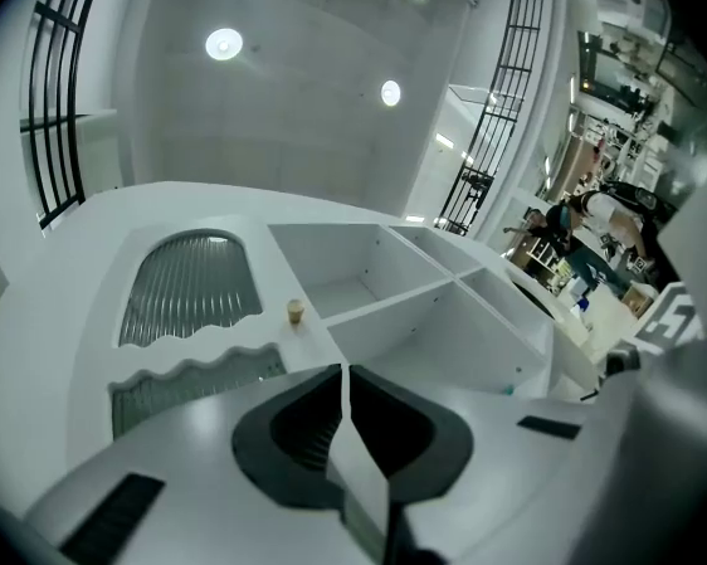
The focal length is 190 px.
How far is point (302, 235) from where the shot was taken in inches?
19.53

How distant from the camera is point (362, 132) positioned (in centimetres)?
387.5

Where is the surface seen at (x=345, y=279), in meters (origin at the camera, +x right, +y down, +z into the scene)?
(-0.031, -0.009, 0.720)

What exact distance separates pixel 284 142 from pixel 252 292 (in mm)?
4509

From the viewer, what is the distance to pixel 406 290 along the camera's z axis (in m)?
0.589

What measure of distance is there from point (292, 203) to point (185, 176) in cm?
351.6

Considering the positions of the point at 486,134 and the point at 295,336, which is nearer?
the point at 295,336

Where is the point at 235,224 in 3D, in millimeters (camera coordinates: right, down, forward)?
(-248, -121, 350)

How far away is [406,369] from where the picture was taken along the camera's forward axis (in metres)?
0.493

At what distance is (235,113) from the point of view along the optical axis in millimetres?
2470

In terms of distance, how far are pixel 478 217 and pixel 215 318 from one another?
15.107ft

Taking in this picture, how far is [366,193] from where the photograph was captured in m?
5.114

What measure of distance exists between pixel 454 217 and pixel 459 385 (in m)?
5.022

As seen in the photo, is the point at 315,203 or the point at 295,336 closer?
the point at 295,336

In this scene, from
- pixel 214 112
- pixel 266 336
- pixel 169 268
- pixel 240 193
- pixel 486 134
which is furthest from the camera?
pixel 486 134

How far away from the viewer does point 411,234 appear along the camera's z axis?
0.764 m

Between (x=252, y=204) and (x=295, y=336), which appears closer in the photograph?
(x=295, y=336)

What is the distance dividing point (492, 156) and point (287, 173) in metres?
4.945

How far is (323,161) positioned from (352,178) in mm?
937

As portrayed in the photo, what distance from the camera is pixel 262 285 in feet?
0.792

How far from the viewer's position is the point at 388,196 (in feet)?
16.666

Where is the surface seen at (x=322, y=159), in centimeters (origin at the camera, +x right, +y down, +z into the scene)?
(-71.8, -292.1, 394.3)

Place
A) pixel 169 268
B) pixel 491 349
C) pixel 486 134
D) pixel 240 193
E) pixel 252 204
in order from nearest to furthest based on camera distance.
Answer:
pixel 169 268 → pixel 491 349 → pixel 252 204 → pixel 240 193 → pixel 486 134
